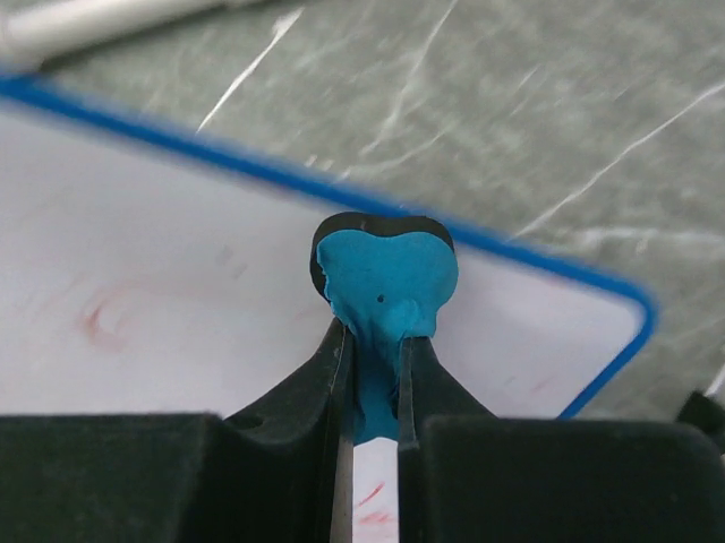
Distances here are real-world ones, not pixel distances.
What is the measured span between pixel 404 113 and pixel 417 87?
0.73 inches

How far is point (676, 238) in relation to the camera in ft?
0.915

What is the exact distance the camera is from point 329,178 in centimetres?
30.4

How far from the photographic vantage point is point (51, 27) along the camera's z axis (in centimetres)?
30.6

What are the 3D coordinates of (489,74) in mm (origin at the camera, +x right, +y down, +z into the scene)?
(79, -123, 299)

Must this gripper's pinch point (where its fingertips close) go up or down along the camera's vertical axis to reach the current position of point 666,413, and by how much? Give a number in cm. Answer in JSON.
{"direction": "down", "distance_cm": 6.5}

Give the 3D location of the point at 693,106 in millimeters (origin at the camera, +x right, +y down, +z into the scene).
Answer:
(204, -101, 284)

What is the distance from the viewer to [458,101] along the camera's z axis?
0.983 feet

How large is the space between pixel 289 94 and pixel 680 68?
9.60 inches

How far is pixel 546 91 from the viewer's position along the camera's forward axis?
0.294 meters

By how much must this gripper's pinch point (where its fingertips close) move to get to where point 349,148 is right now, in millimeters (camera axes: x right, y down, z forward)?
(-14, -94, 155)

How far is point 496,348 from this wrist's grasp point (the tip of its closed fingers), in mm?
156

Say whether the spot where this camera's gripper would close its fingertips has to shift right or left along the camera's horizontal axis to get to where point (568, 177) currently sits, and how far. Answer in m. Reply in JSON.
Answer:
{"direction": "right", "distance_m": 0.118}

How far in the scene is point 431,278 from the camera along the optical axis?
0.124 metres

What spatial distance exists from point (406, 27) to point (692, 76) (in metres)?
0.181

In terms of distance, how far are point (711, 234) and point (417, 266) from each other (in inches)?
9.84

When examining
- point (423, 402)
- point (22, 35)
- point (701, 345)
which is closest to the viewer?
point (423, 402)

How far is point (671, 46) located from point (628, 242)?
0.417 ft

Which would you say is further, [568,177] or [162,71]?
[162,71]

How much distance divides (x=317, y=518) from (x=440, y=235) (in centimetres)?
7.5

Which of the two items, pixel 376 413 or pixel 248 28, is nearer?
pixel 376 413

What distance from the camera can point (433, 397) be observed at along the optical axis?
0.088 metres

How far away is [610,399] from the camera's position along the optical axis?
276mm

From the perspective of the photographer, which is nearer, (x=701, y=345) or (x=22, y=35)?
(x=701, y=345)

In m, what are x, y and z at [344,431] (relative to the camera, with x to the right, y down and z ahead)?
(-0.003, 0.031, 0.095)

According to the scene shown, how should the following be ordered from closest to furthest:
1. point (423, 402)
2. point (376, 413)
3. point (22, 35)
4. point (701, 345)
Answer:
point (423, 402), point (376, 413), point (701, 345), point (22, 35)

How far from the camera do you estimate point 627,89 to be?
0.289 meters
